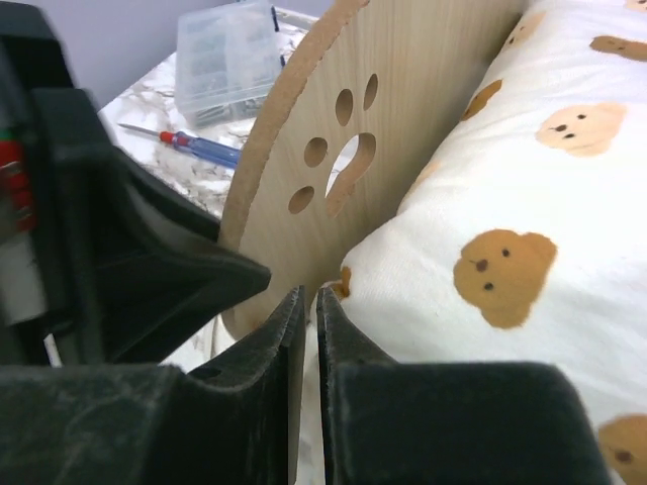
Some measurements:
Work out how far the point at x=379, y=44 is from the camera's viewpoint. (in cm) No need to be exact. 17cm
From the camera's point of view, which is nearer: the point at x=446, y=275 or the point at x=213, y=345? the point at x=446, y=275
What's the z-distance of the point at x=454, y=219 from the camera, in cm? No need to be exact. 17cm
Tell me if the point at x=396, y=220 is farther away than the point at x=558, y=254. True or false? true
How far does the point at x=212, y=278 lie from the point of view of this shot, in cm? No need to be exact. 15cm
